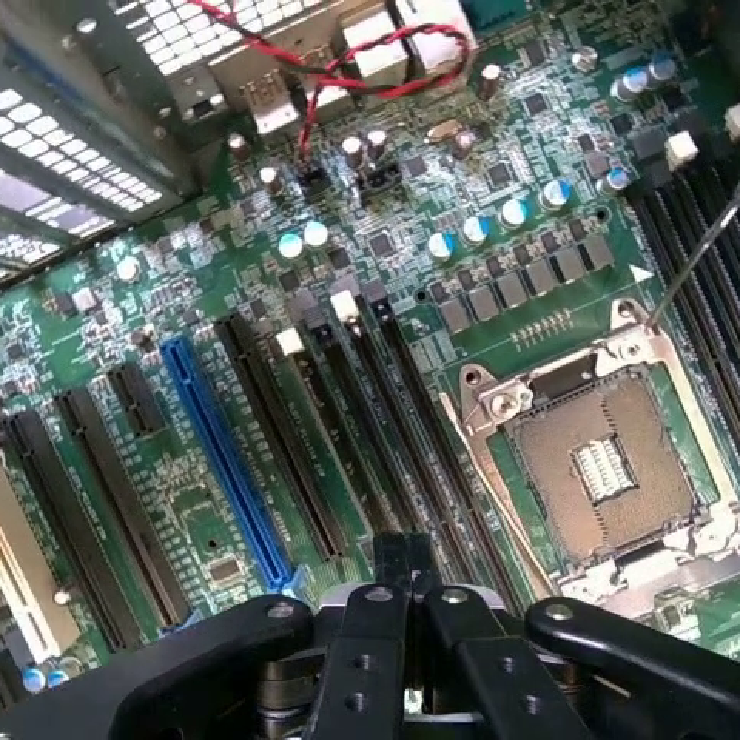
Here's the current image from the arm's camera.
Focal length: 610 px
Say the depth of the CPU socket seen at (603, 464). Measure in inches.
8.1 in or so.
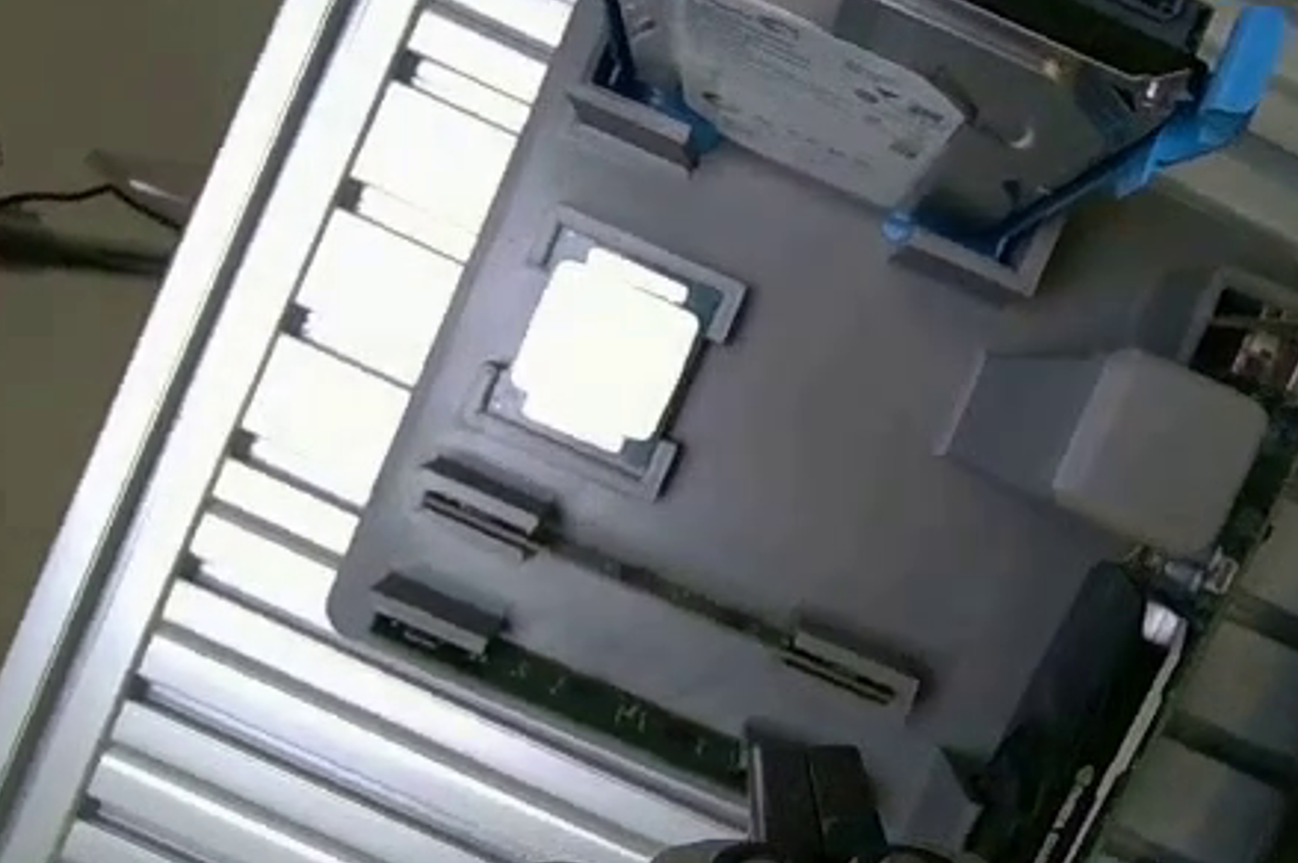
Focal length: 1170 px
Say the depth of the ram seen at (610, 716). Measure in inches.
12.6 in or so.
